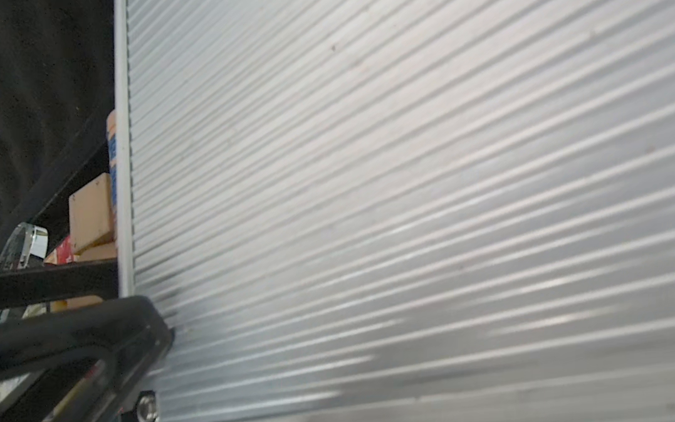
Operator: How far off is the spot at (395,197) from whoever took this picture? Round it. Use a full sentence.
Robot: The spot at (395,197) has a depth from the camera of 3 in.
Operator: How far off is the spot at (288,153) from whoever took this picture? Round it. Use a full sentence.
Robot: The spot at (288,153) has a depth from the camera of 4 in.
Operator: How far off is the spot at (27,58) from whoever took this picture? Round it. Use a full sentence.
Robot: The spot at (27,58) has a depth from the camera of 10 in.
Operator: How far off is the spot at (167,11) from whoever took this picture? Round it. Use a full sentence.
Robot: The spot at (167,11) has a depth from the camera of 6 in.
